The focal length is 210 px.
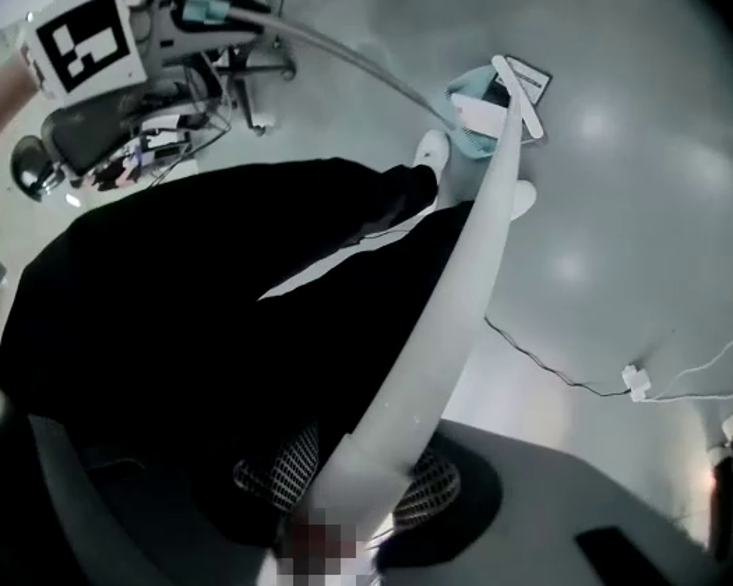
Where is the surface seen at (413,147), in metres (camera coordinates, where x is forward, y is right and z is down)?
(0.661, 0.174, -0.512)

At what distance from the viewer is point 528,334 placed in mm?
704

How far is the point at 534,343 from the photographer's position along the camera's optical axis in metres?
0.701

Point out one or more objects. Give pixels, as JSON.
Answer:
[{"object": "white broom pole", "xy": [455, 309]}]

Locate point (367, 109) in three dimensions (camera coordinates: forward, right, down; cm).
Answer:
(66.4, 2.0, -70.0)

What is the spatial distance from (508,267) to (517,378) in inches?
19.87

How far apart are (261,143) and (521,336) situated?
1.668 meters

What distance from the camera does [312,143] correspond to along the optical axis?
86.9 centimetres

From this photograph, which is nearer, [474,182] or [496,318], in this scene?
[474,182]

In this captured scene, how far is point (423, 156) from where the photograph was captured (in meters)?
0.604

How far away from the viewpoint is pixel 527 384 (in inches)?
30.26

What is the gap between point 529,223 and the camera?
56.7 centimetres

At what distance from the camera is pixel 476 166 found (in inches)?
22.99

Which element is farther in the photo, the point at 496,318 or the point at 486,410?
the point at 486,410

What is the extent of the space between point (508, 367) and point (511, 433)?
0.483 metres

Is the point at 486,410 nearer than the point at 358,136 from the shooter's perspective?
No

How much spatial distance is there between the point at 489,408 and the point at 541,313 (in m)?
0.597

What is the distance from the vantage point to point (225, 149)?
50.53 inches
